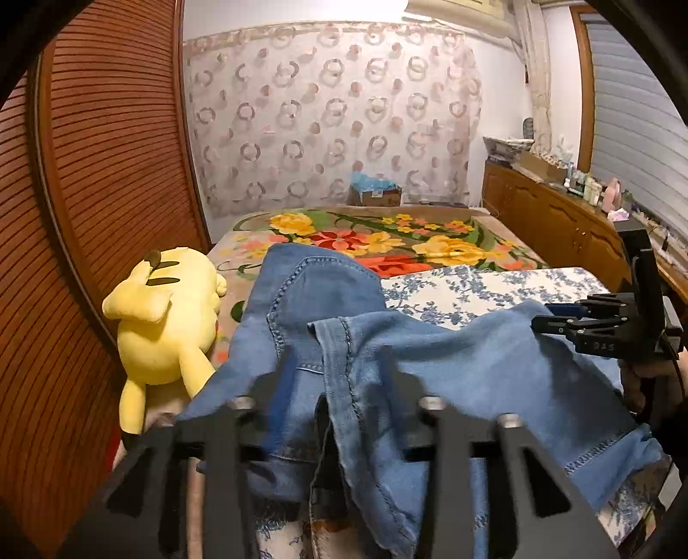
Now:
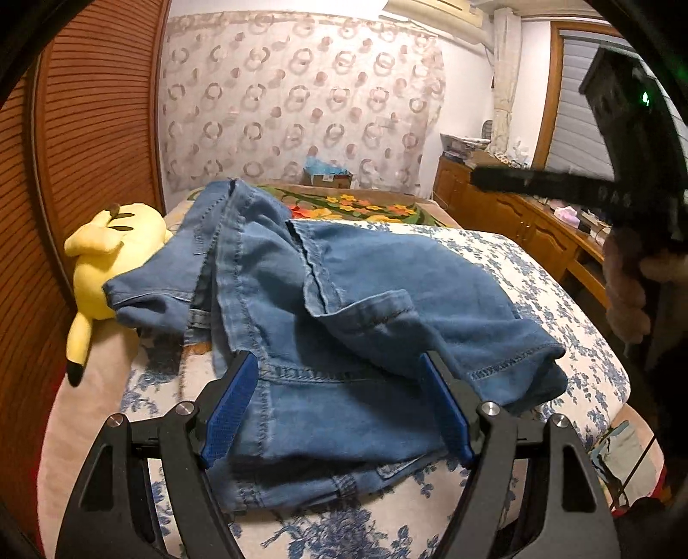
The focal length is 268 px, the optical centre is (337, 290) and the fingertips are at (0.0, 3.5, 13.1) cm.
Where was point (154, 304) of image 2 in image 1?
[263, 472]
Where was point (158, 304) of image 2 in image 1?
[267, 473]
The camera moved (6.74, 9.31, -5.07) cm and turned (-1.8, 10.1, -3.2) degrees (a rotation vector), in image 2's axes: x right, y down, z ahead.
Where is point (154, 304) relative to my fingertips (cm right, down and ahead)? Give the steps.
Same point in image 1: (263, 472)
Lens distortion: too large to triangulate
Depth ≈ 17.9 cm
Right of the camera ≈ -14.7 cm
Down from the camera ≈ 1.1 cm
From the fingertips = (right, down, depth) - fingertips = (-14.7, 1.1, 17.9) - (0.0, 3.5, 13.1) = (-14.7, -2.4, 4.8) cm
Would the fingertips close on that exact spot? no
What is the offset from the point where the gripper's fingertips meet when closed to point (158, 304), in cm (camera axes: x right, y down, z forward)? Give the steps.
Same point in image 1: (267, 473)
Lens distortion: too large to triangulate
Depth ≈ 17.8 cm
Right of the camera ≈ -14.2 cm
Down from the camera ≈ 1.1 cm
From the fingertips = (right, down, depth) - fingertips = (-14.2, 1.1, 17.8) - (0.0, 3.5, 13.1) = (-14.2, -2.4, 4.7) cm
Would the fingertips close on that exact spot? no
